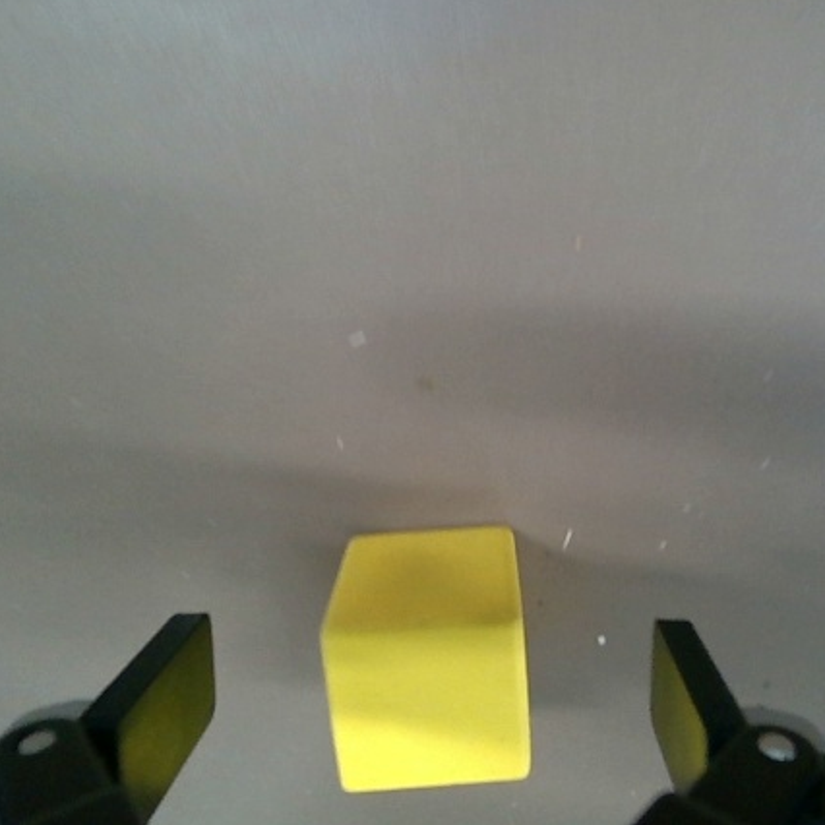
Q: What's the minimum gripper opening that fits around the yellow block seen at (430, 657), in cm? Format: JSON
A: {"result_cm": 4.9}
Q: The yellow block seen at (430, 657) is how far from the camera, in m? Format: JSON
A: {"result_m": 0.180}
